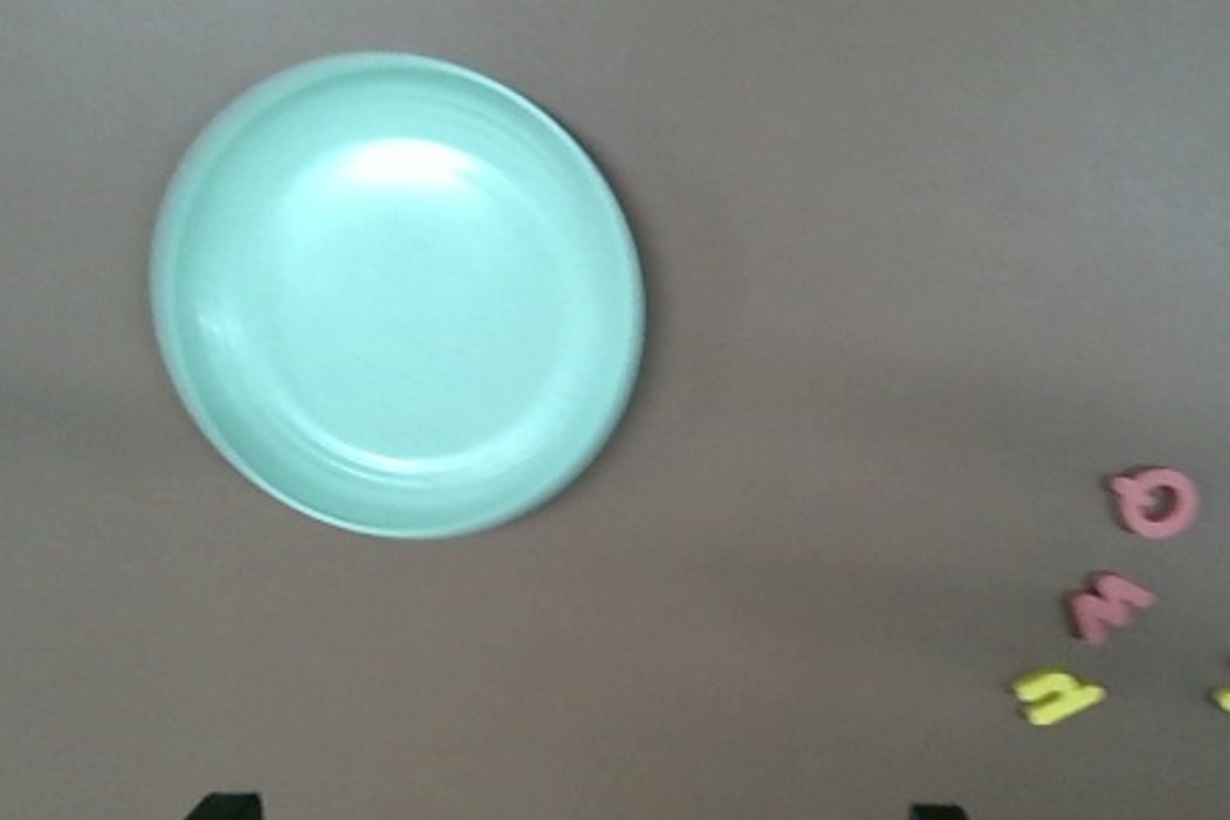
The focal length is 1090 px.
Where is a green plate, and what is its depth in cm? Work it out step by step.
Location: (397, 276)
Edges: (153, 294), (641, 294)
Apparent span = 641 - 153 = 488 px
Physical span ≈ 20.2 cm
Depth = focal length × physical span / apparent span = 1090 × 20.2 / 488 = 45.1 cm
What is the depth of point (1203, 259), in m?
0.472
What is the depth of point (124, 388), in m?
0.483
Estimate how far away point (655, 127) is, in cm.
45.9
